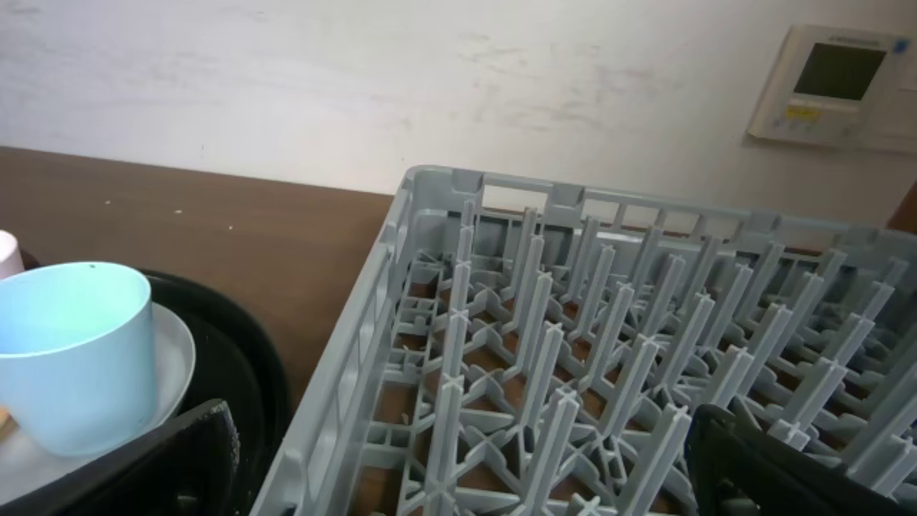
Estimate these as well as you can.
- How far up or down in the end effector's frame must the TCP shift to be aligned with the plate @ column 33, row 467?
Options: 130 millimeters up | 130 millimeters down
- 130 millimeters down
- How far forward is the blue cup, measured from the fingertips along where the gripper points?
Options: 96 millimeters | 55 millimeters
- 96 millimeters
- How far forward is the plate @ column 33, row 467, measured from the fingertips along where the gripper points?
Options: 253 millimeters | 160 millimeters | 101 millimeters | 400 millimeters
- 101 millimeters
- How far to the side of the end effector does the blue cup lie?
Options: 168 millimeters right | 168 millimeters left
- 168 millimeters left
